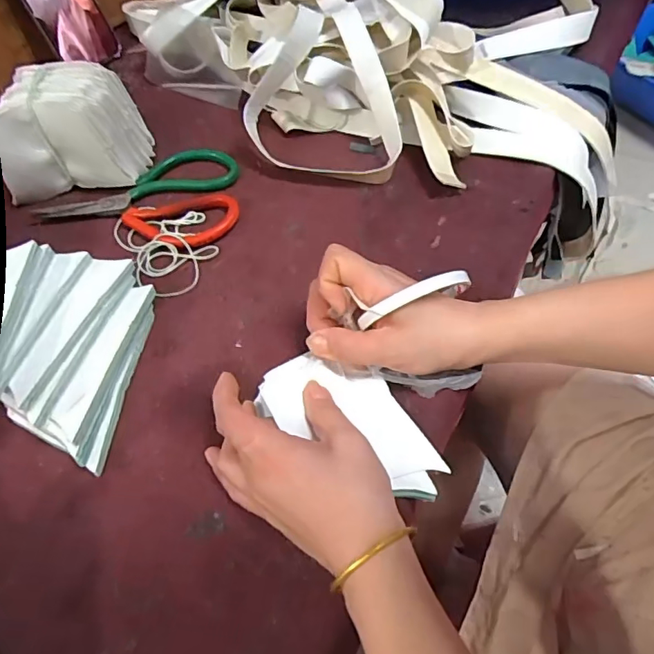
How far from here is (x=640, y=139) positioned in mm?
1314

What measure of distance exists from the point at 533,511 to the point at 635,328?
184mm

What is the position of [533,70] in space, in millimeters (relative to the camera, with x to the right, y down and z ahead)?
(202, -250, 498)

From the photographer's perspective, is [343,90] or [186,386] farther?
[343,90]

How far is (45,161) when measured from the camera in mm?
455

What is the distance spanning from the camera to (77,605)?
304 millimetres

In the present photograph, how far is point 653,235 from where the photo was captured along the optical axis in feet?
4.072

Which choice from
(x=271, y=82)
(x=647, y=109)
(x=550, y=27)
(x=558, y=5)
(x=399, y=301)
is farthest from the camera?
(x=647, y=109)

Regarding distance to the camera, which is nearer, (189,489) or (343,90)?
(189,489)

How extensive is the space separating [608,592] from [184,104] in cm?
57.5

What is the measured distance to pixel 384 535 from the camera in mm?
261

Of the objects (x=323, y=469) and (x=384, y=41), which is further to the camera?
(x=384, y=41)

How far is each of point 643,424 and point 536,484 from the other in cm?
9.3

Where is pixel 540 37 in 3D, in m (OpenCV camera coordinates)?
(0.212, -0.287, 0.506)

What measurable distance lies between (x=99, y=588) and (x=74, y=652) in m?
0.033

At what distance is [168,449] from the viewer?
347 millimetres

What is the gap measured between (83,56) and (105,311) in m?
0.377

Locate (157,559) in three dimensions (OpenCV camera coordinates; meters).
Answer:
(-0.105, 0.144, 0.314)

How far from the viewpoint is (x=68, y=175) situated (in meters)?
0.475

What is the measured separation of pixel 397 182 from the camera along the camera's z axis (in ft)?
1.524

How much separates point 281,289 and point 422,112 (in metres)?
0.214

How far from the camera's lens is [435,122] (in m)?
0.483

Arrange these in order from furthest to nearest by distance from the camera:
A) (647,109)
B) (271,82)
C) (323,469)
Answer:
1. (647,109)
2. (271,82)
3. (323,469)
